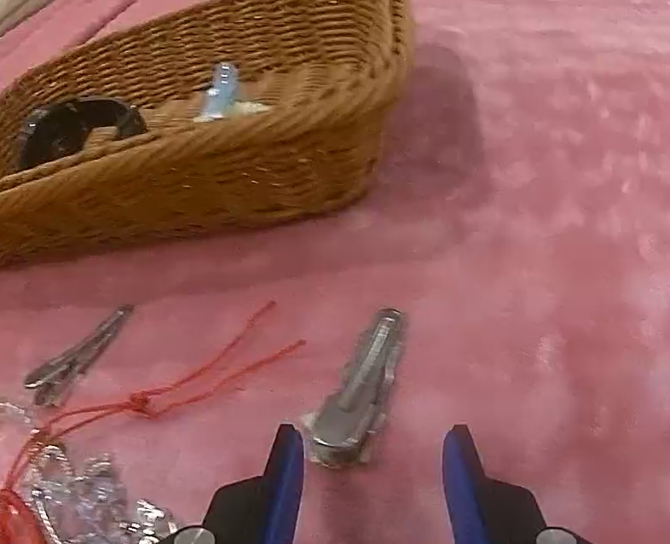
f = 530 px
Query: How much more depth does the spot at (334, 97) have than the spot at (366, 458) in cm?
Result: 2.1
Query: How much more depth does the spot at (511, 145) have than the spot at (659, 484) in cm?
Result: 10.7
Query: How much more depth does the spot at (620, 286) have than the spot at (433, 452) in cm?
Result: 2.1
Query: Tell me the distance from the viewpoint to the spot at (104, 476). (Unit: cm)
Result: 14.6
Query: Tell me how far it is between the spot at (620, 286) and the spot at (659, 484). (Unit: cm)
Result: 6.9
